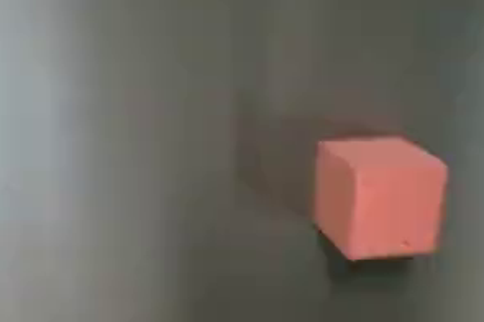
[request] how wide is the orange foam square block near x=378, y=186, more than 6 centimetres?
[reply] yep
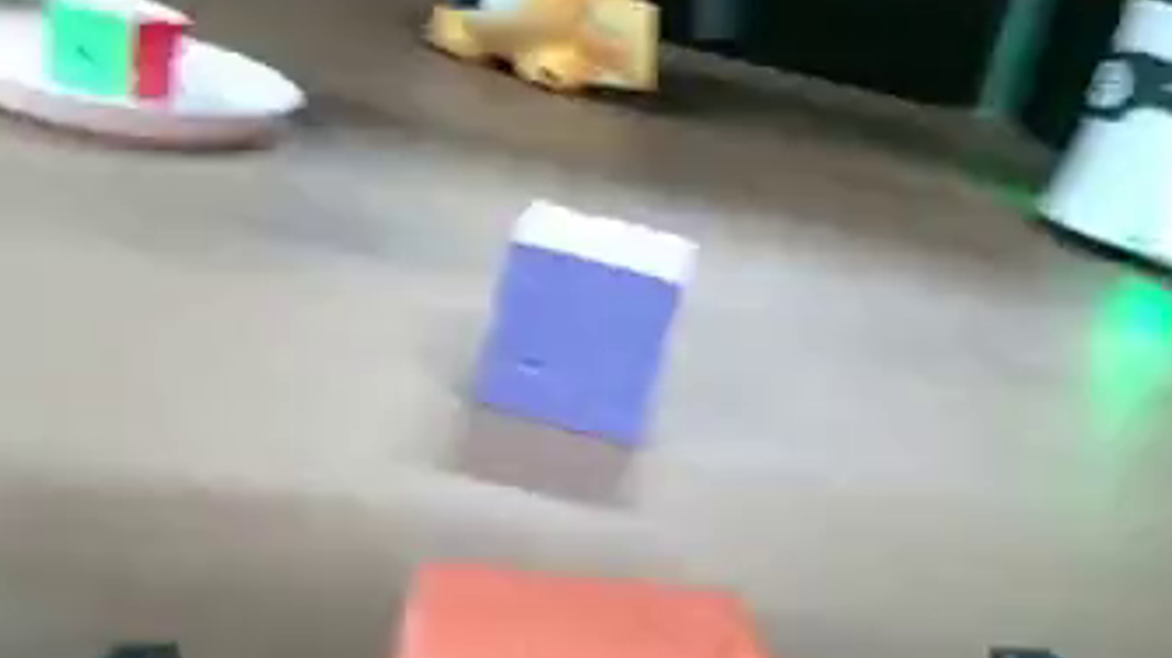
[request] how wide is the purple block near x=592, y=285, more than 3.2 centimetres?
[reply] yep
